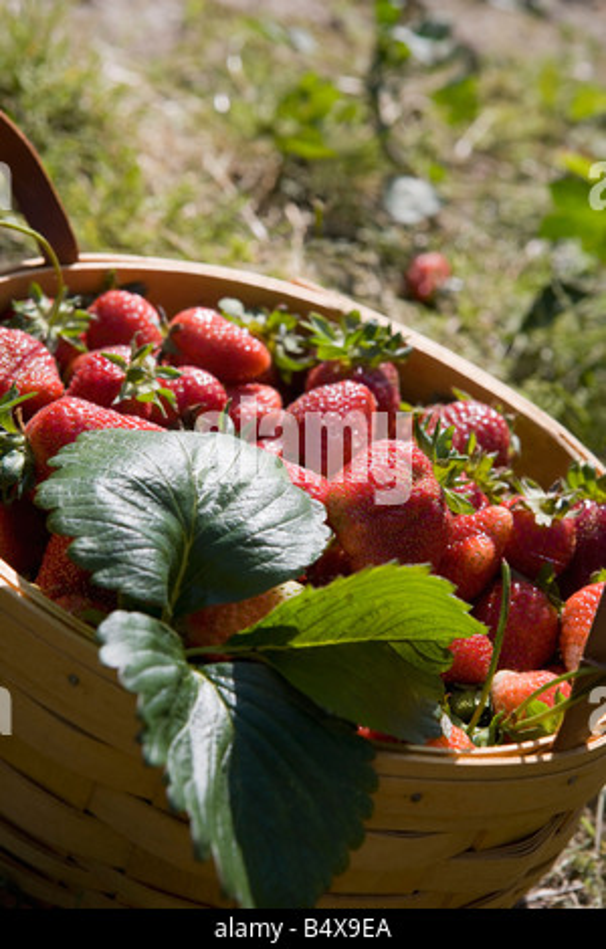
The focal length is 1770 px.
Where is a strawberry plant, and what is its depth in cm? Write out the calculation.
Position in the image: (263, 669)
Edges: (122, 431), (356, 842)
Size in pixels = sqrt((356 - 122)^2 + (842 - 431)^2) = 473 px
Real size: about 12.8 cm
Distance from the camera = focal length * real size / size in pixels = 1770 * 12.8 / 473 = 47.9 cm
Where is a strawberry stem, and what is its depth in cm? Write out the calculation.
Position in the image: (495, 649)
Edges: (471, 737), (506, 560)
Size in pixels = sqrt((506 - 471)^2 + (737 - 560)^2) = 180 px
Real size: about 5.1 cm
Distance from the camera = focal length * real size / size in pixels = 1770 * 5.1 / 180 = 50.1 cm
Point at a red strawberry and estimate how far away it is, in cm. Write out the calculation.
Position in the image: (69, 427)
Edges: (27, 441), (144, 418)
Size in pixels = sqrt((144 - 27)^2 + (441 - 418)^2) = 119 px
Real size: about 3.6 cm
Distance from the camera = focal length * real size / size in pixels = 1770 * 3.6 / 119 = 53.5 cm
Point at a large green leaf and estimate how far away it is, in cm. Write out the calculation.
Position in the image: (247, 766)
Edges: (118, 612), (338, 873)
Size in pixels = sqrt((338 - 118)^2 + (873 - 612)^2) = 341 px
Real size: about 8.7 cm
Distance from the camera = focal length * real size / size in pixels = 1770 * 8.7 / 341 = 45.2 cm
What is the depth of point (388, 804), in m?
0.479
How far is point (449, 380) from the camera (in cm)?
66.9
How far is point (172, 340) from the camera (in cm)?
63.0
